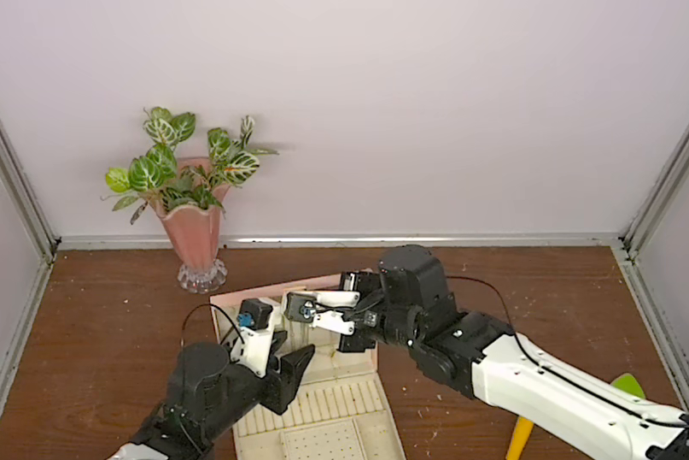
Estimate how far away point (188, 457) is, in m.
0.649
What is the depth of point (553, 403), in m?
0.545
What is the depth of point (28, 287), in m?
1.239
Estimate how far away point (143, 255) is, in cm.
122.7
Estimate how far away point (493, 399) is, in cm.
60.5
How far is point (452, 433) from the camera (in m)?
0.974
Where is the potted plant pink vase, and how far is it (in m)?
(188, 194), 1.034 m
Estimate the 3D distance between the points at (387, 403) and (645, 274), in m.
0.684
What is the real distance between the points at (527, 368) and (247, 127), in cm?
61.3
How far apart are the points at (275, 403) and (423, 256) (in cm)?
26.6
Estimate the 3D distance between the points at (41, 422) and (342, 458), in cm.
49.9
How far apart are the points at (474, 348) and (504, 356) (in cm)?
3.0
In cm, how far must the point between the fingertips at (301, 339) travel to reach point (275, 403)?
10.7
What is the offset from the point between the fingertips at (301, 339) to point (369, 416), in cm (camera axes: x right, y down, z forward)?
9.9, 11.8, 6.7
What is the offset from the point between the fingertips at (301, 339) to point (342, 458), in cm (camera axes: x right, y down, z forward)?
5.7, 16.7, 2.1
